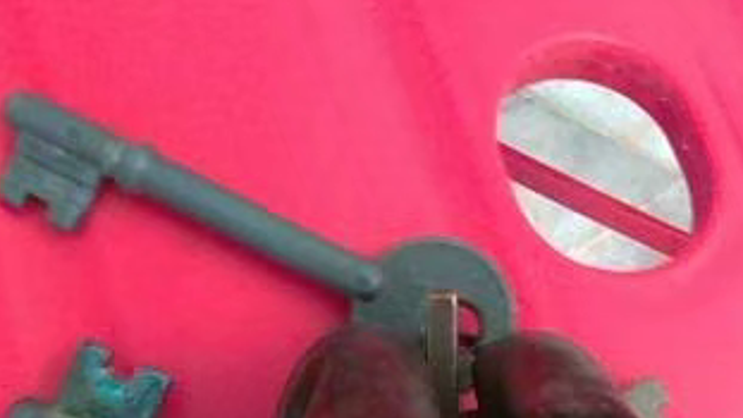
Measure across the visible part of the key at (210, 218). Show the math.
Real span ≈ 6.3 cm
Edge pixels: (14, 151), (511, 322)
Apparent span = sqrt((511 - 14)^2 + (322 - 151)^2) = 526 px
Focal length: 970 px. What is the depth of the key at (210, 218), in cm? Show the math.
Depth = focal length * real span / apparent span = 970 * 6.3 / 526 = 11.6 cm
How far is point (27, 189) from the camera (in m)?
0.114
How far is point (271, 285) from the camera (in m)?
0.119
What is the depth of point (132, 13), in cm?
12.4
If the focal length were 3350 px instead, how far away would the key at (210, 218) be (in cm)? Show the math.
Depth = focal length * real span / apparent span = 3350 * 6.3 / 526 = 40.1 cm
